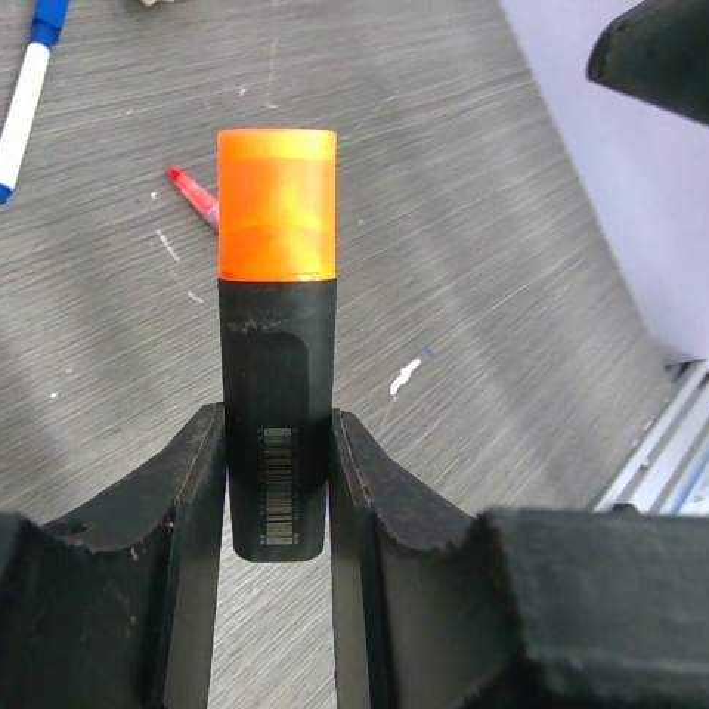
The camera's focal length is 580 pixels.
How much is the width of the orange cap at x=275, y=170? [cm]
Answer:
About 2.5 cm across.
